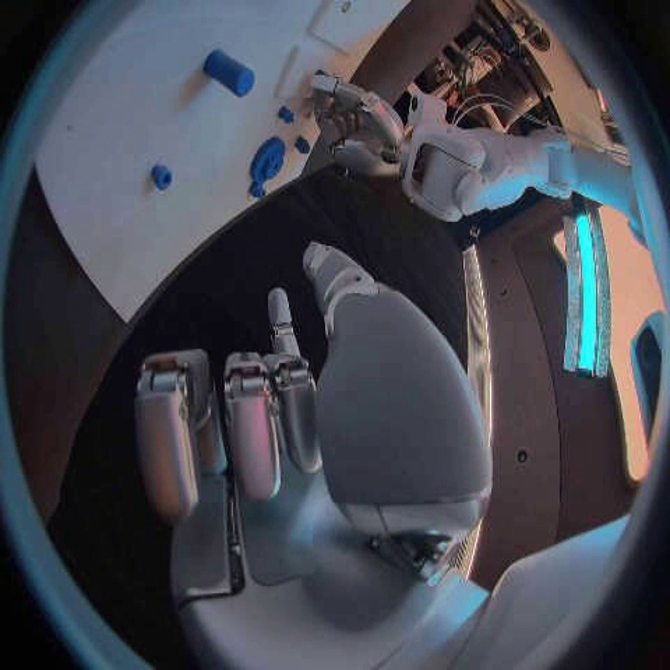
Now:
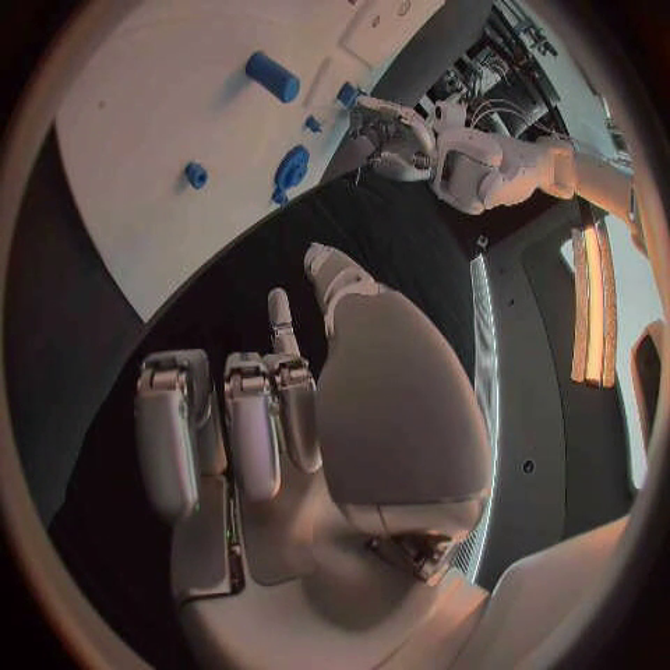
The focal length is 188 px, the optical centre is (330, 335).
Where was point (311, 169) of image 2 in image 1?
[288, 161]
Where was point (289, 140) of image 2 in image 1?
[262, 132]
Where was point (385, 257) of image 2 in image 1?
[375, 250]
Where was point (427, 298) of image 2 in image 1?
[418, 290]
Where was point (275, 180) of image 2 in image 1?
[251, 174]
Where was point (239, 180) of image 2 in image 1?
[210, 177]
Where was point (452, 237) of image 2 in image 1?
[445, 230]
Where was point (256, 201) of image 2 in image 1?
[231, 197]
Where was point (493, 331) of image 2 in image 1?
[486, 325]
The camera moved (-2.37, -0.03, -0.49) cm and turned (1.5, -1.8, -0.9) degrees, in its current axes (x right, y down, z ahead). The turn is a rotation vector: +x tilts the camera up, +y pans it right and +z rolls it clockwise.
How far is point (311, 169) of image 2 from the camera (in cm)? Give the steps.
In image 1: (288, 161)
Lens distortion: too large to triangulate
Depth ≈ 29.4 cm
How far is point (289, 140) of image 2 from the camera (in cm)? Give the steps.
In image 1: (262, 132)
Lens distortion: too large to triangulate
Depth ≈ 17.9 cm
